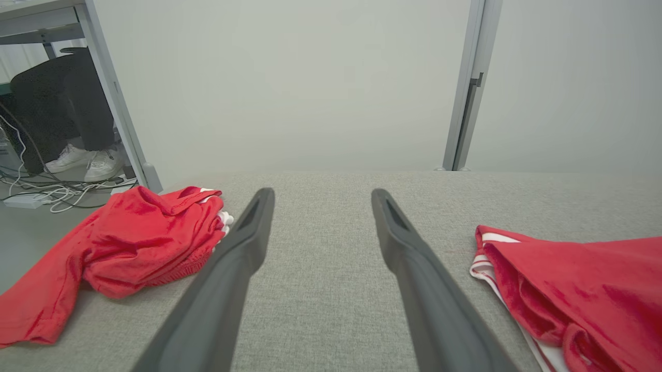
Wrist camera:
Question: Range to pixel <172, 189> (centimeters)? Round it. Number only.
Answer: 46

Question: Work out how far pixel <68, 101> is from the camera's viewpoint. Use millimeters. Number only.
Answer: 1143

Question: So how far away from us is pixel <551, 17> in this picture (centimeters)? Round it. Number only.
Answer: 55

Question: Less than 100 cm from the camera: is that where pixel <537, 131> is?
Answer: yes

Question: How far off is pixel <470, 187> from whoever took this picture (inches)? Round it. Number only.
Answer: 15

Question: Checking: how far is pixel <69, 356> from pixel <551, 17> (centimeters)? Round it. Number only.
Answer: 95

